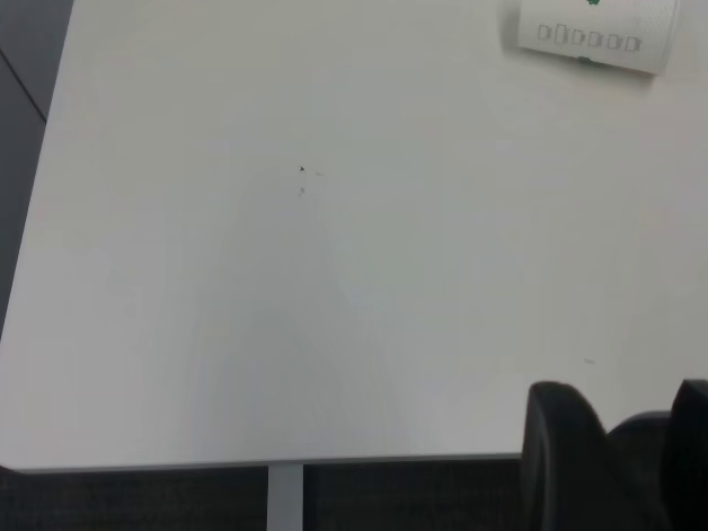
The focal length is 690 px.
Judging from the image, how far is the cup @ 598,28 from the point at 332,308 in cm? Roughly is fine. Leave out the unit. 31
What's the depth of the cup @ 598,28 in this frame in cm? Roughly is fine. Leave out the unit. 56
Tell me the distance between the camera and the point at 332,308. I need it in cm. Roughly is fine. Leave out the unit. 51
